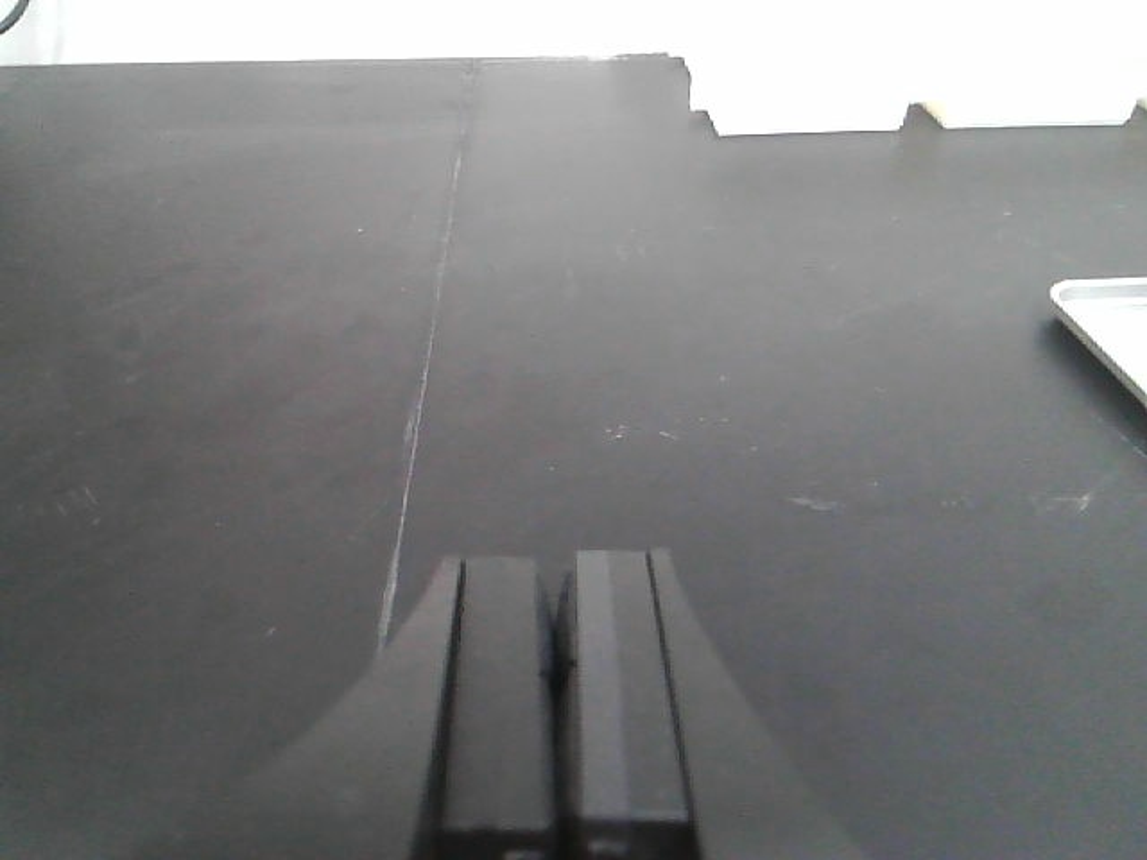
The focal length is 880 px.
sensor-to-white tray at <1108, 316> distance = 41.6cm.
